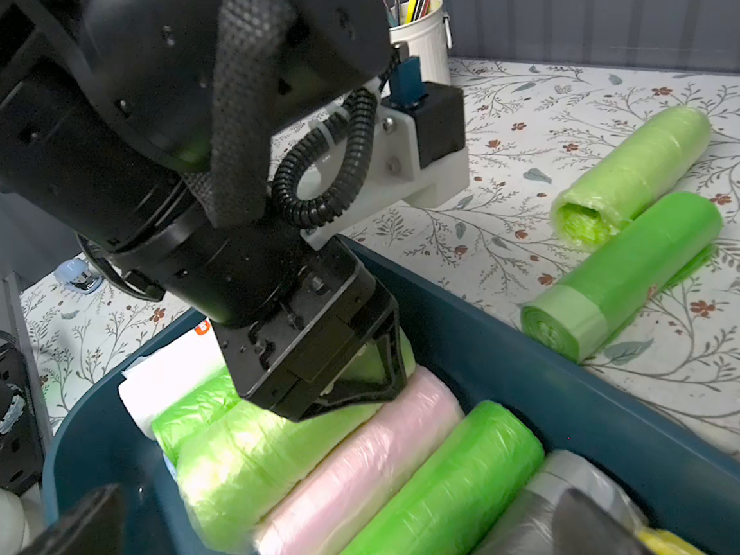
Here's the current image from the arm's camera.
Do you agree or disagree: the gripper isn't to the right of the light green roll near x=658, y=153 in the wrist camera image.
Agree.
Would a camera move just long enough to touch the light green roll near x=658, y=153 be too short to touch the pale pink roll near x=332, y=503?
No.
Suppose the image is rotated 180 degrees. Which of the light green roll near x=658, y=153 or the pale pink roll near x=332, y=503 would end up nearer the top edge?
The pale pink roll.
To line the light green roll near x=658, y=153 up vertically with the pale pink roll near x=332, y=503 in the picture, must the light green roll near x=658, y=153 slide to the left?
Yes.
